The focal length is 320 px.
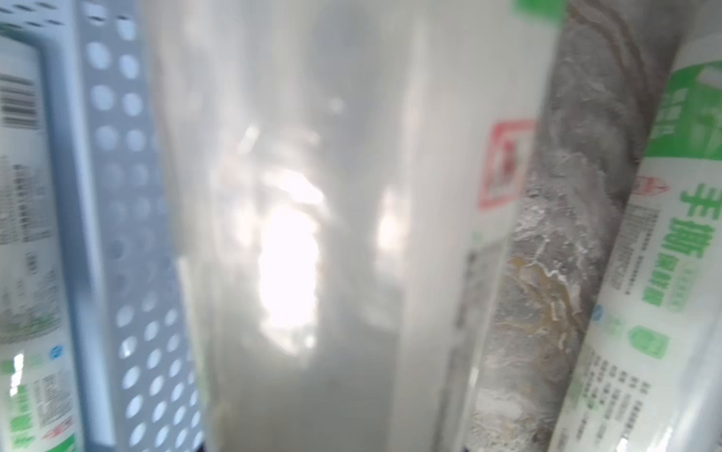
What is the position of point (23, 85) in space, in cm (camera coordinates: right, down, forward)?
(-20.2, -7.8, 18.1)

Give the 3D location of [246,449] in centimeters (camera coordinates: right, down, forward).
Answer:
(-2.4, 4.2, 6.3)

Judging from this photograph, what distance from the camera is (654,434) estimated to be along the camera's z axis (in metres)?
0.132

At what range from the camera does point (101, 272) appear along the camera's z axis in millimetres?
128

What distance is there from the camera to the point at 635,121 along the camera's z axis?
0.163 m

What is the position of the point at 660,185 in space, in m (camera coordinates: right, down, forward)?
(0.115, -0.014, 0.135)

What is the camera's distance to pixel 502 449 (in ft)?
0.635

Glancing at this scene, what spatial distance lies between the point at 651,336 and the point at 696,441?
3.9 centimetres

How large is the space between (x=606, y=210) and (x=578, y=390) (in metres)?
0.082

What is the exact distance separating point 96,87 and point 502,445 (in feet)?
0.865

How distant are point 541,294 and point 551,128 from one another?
79mm

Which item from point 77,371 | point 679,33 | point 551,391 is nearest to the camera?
point 679,33

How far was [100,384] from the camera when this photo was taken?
0.753ft

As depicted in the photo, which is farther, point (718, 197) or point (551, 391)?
point (551, 391)

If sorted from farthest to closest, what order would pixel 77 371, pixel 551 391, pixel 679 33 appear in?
pixel 77 371, pixel 551 391, pixel 679 33

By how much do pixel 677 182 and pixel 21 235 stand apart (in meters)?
0.334

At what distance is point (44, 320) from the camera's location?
19.8 centimetres

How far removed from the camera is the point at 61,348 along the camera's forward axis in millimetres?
208

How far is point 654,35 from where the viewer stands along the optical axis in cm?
15.8

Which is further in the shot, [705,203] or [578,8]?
[578,8]

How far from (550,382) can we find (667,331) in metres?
0.070

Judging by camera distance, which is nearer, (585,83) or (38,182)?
(585,83)

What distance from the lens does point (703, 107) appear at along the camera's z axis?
12.6 cm
